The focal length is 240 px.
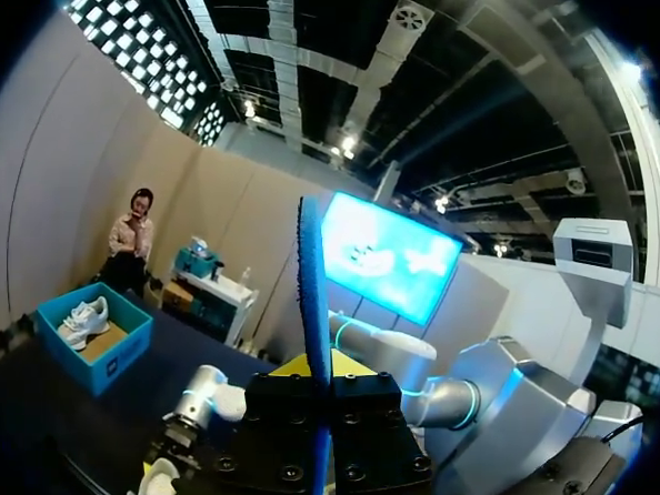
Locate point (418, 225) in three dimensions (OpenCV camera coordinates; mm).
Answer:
(623, -158, 1576)

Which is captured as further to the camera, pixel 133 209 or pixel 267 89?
pixel 267 89

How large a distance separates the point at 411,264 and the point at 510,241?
697.3 cm

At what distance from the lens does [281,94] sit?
5.121m

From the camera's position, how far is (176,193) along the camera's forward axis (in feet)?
7.700

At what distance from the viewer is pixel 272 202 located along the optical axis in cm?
234.0

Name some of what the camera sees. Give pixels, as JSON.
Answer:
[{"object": "insole", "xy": [313, 323]}]

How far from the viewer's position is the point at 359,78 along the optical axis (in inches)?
139.08

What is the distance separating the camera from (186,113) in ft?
16.194

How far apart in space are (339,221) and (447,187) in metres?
5.520

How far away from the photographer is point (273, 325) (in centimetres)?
226.4

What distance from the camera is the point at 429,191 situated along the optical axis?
6.491m

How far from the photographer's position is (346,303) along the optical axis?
2.180 m

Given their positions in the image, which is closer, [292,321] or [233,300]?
[233,300]

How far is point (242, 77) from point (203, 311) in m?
6.270

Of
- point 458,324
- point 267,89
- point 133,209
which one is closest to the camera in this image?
point 133,209

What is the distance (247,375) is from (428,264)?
1308 millimetres

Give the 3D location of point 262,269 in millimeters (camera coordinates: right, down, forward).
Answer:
(-680, 216, 2309)
